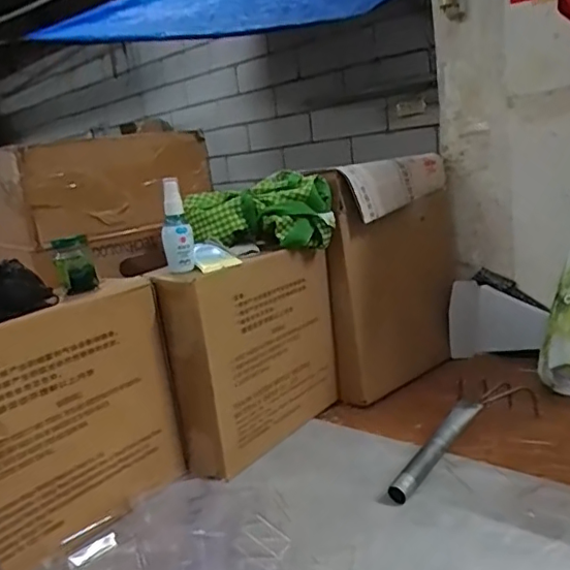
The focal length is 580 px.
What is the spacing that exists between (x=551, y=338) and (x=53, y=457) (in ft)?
2.38

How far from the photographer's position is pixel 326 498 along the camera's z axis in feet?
2.28

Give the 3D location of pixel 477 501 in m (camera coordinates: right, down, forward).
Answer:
(0.220, 0.247, 0.658)

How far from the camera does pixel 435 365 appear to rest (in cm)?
107.4

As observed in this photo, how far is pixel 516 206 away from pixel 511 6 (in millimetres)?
340

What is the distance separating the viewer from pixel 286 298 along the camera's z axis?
846 mm

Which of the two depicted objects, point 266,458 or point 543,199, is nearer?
point 266,458

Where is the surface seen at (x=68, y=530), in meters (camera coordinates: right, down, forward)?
(-0.245, 0.278, 0.653)

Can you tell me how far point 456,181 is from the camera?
3.667ft

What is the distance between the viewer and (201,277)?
2.359 feet

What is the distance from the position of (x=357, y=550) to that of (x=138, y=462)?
0.957 feet

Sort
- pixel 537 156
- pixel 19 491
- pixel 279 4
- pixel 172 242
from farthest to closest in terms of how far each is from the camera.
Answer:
1. pixel 279 4
2. pixel 537 156
3. pixel 172 242
4. pixel 19 491

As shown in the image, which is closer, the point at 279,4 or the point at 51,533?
the point at 51,533

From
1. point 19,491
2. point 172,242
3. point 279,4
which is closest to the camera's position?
point 19,491

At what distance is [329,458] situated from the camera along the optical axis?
0.78 meters

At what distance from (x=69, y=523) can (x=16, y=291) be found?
268mm

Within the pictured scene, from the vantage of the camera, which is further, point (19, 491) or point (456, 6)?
point (456, 6)

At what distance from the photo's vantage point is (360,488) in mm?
705

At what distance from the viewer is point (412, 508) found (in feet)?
2.16

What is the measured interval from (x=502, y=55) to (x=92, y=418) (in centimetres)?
89.7

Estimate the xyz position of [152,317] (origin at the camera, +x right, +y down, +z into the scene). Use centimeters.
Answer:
(-16.9, 4.2, 73.6)

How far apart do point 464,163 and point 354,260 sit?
35.8 cm

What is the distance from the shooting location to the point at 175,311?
73.9 cm
